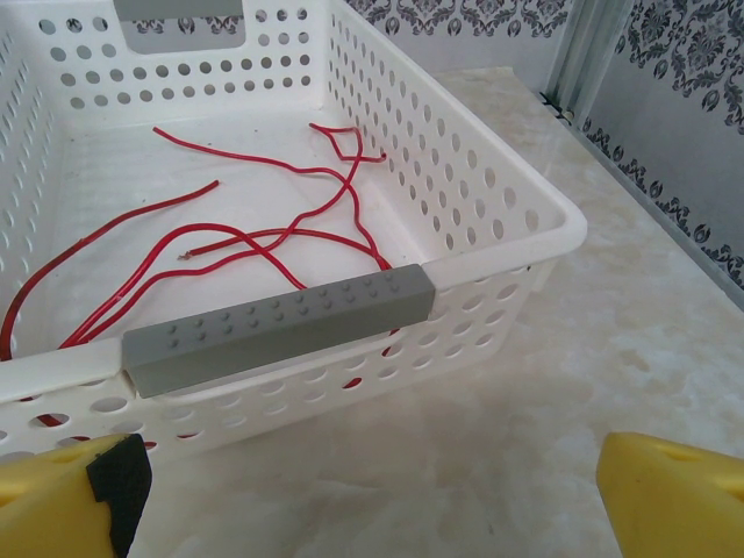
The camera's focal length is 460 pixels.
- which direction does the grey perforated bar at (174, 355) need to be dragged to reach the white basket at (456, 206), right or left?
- right
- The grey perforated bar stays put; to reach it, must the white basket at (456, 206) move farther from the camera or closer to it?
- closer
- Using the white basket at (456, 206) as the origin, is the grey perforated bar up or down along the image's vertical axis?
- down
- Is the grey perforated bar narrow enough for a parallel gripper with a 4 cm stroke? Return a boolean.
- true
